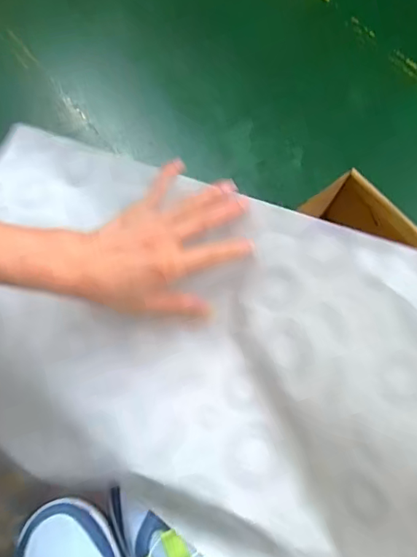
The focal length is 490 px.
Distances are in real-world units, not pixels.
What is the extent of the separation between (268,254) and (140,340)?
135 mm

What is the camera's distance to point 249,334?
0.43 m

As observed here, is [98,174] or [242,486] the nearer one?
[242,486]

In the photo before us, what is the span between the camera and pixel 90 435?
0.43 m

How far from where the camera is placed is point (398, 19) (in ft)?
2.74

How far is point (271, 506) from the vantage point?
0.40 metres

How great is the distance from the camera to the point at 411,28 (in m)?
0.83

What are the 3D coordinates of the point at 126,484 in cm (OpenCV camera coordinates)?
(-6.9, 16.8, 44.7)

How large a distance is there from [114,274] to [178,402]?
12.1 centimetres

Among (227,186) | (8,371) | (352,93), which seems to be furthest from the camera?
(352,93)

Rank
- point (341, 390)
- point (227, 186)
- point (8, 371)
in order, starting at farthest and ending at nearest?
point (8, 371)
point (227, 186)
point (341, 390)

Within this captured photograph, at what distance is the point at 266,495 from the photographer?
0.40m

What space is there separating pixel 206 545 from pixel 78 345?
186 mm

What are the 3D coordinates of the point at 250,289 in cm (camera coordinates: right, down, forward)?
(3.6, 0.7, 43.1)

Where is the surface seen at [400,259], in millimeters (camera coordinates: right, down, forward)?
(143, -16, 363)

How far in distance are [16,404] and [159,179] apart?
0.778ft

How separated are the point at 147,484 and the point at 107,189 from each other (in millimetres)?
261

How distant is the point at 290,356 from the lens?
0.40m

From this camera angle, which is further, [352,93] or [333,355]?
[352,93]

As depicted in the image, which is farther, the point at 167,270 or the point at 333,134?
the point at 333,134

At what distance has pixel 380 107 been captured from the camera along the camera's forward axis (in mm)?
744

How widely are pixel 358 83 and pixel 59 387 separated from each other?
63.2 centimetres

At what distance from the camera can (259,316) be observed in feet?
1.39
